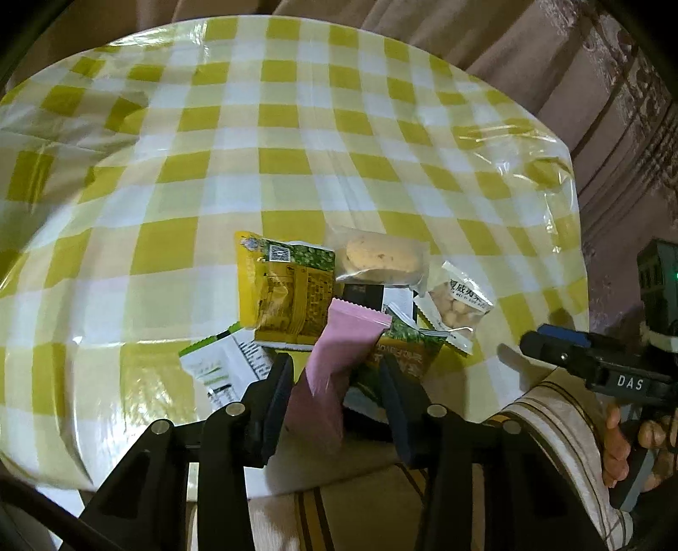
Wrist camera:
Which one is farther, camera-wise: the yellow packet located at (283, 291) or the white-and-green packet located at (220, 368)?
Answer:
the yellow packet
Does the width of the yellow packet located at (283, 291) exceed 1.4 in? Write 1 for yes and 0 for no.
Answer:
1
